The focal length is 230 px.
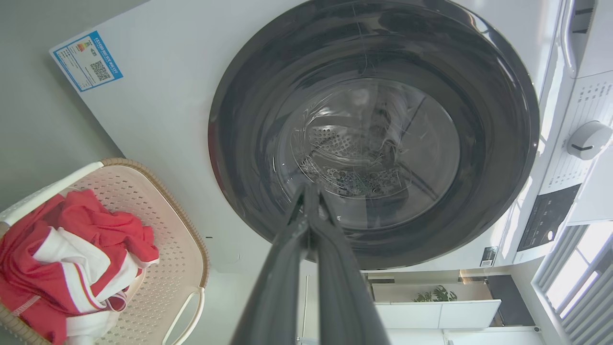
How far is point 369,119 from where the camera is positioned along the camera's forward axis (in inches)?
14.83

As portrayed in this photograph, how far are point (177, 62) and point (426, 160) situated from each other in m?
0.410

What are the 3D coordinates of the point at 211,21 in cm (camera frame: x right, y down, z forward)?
(-12.0, -20.2, 28.5)

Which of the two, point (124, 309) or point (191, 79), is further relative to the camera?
point (124, 309)

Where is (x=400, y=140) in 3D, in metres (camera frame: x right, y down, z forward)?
(0.155, -0.071, 0.387)

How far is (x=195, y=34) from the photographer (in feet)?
0.972

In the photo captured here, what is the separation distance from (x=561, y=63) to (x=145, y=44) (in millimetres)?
539

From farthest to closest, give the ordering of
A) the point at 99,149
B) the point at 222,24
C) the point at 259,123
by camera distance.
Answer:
the point at 99,149
the point at 259,123
the point at 222,24

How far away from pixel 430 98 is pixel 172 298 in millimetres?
566

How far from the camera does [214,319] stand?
0.706m

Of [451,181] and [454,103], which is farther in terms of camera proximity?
[451,181]

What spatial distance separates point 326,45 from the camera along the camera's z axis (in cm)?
27.7

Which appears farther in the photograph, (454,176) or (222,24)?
(454,176)

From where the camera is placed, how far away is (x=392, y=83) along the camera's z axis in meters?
0.311

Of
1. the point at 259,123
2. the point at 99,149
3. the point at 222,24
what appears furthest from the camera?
the point at 99,149

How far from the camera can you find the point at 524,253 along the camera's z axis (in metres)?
0.479

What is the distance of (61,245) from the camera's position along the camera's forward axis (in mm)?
288

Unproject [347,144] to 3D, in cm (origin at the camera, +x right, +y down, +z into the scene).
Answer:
(7.2, -6.8, 41.3)

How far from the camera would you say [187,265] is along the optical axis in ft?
1.561

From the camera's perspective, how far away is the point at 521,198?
0.387 m

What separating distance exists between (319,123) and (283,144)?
0.069m

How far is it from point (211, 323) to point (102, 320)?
1.388ft

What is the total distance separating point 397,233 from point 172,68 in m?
0.481
